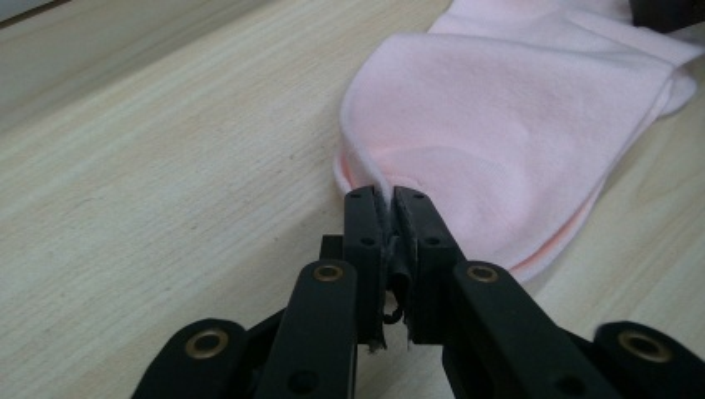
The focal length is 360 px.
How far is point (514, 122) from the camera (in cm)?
12.5
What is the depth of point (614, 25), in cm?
15.4
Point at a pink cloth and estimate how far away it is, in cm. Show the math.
Location: (501, 105)
Opposite edges: (387, 40), (609, 171)
Span in pixels = √((609 − 387)² + (171 − 40)²) = 258 px
Actual span ≈ 9.0 cm
Distance = focal length × actual span / span in pixels = 360 × 9.0 / 258 = 12.6 cm
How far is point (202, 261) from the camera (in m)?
0.109
